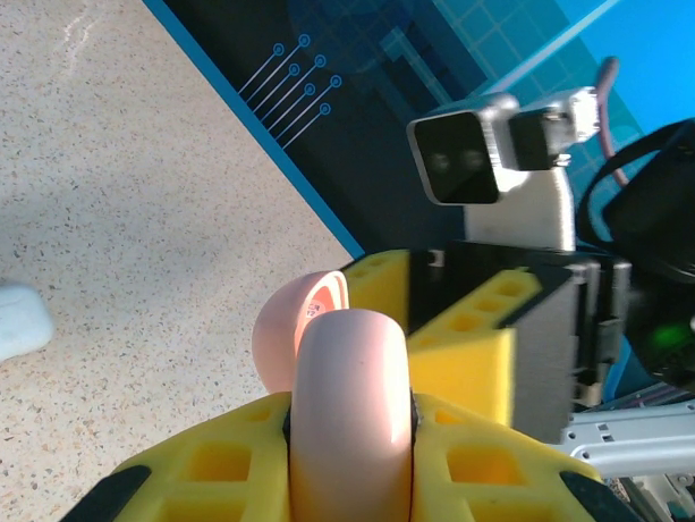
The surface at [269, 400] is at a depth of 3.3 inches.
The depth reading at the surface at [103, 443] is 11.2 inches.
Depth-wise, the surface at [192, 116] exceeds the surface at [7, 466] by 12.3 inches.
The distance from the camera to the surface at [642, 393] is 25.2 inches.
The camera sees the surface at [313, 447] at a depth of 2.6 inches.
